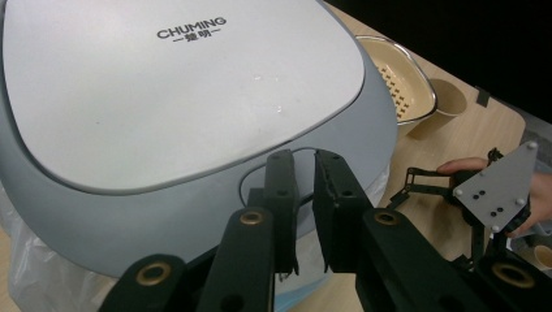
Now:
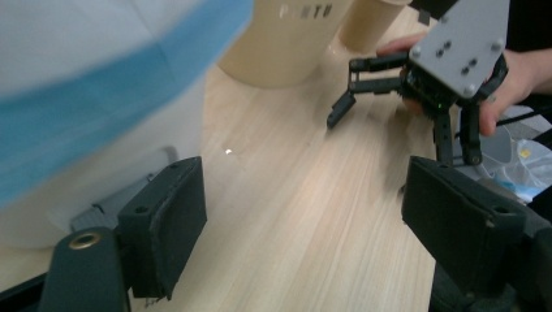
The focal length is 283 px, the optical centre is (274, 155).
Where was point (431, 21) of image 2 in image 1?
[490, 101]
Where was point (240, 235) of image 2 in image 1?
[315, 295]
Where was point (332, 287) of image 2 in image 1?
out of view
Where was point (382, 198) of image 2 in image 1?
hidden
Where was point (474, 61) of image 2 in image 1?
[501, 209]
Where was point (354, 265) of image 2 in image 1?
out of view
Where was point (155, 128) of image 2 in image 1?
hidden
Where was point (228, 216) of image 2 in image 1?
hidden
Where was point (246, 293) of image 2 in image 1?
out of view
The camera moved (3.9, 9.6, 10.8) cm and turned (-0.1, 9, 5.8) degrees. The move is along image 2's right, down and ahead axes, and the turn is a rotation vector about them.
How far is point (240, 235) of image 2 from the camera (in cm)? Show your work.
Match in image 1: (315, 295)
Lens distortion: small
Without the rotation = (315, 295) rotated by (0.1, -9, -5.8) degrees = (284, 290)
Shift in y = 290 - 235 = 55 px
Pixels from centre = 290 - 155 = 135 px
Depth = (focal length * move down - pixels from centre * move ahead) / shift = (283 * 9.6 - 135 * 10.8) / 55 = (2716.8 - 1458) / 55 = 1258.8 / 55 = 22.9 cm
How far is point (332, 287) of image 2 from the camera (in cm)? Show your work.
Match in image 1: out of view, so can't triangulate
Depth by eye: about 21.7 cm
